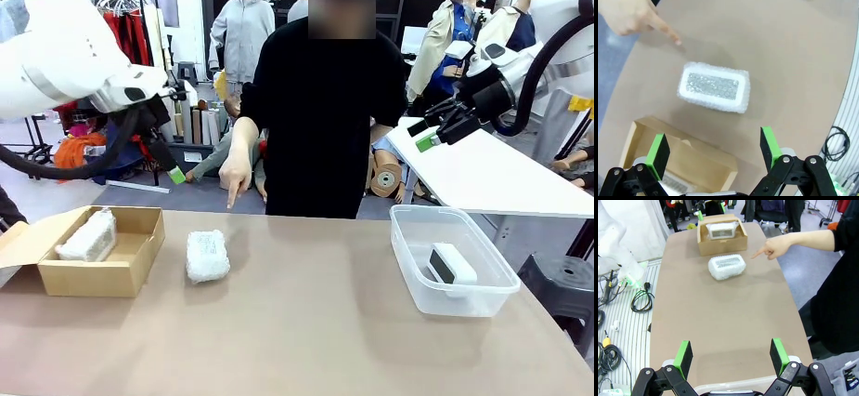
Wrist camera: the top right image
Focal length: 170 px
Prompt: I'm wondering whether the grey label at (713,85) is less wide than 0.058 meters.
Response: yes

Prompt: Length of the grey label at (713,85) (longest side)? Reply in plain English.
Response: The span of the grey label at (713,85) along its longest direction is 11 centimeters.

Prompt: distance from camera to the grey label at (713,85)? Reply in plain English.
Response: In camera coordinates, the grey label at (713,85) has a depth of 35 centimeters.

